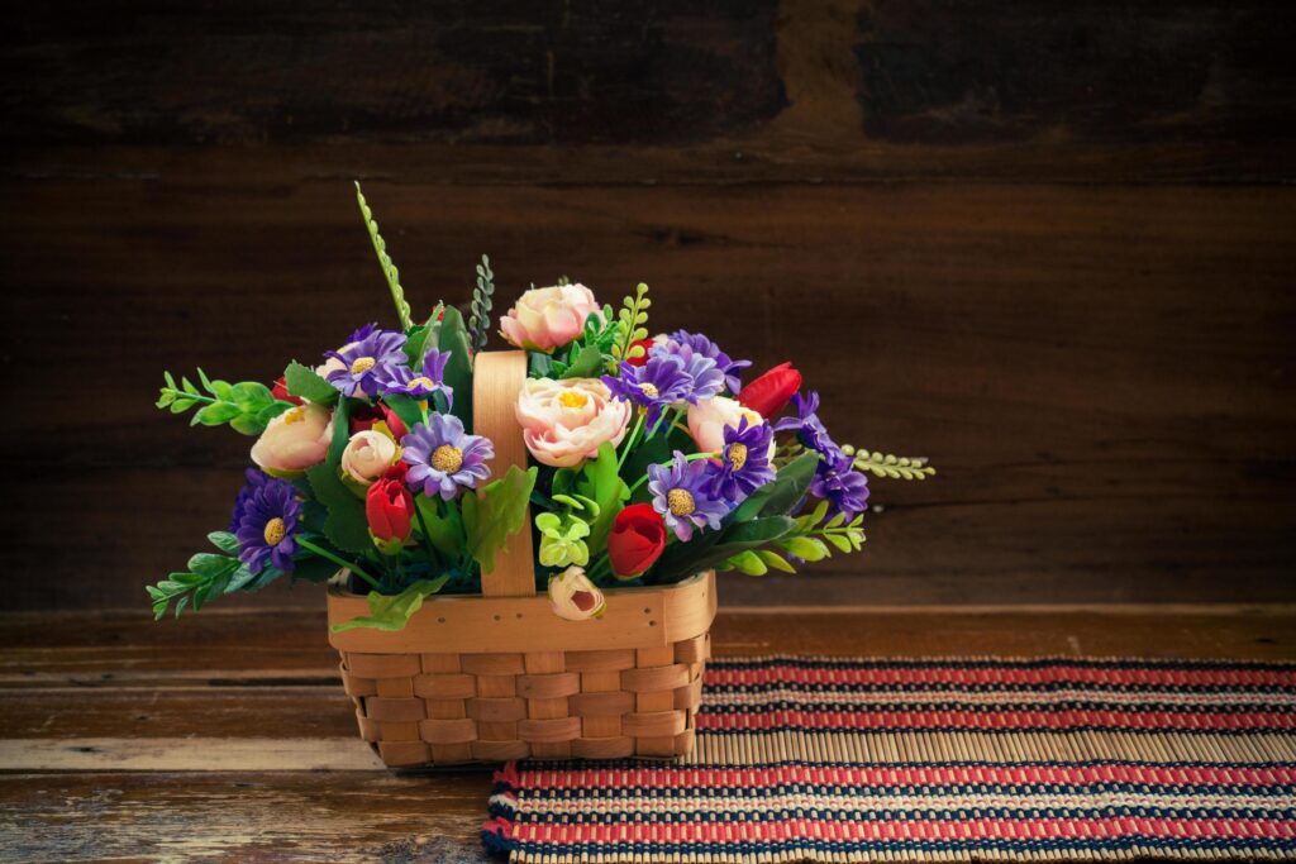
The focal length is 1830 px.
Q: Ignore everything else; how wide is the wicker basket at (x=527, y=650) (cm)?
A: 20.8
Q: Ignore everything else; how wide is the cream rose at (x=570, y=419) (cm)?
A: 5.8
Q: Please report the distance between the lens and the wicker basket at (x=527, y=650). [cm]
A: 101.5
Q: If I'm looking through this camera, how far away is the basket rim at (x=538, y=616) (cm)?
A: 100.9
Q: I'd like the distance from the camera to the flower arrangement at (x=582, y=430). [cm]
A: 95.5
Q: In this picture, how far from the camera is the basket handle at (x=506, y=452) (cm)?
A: 98.8
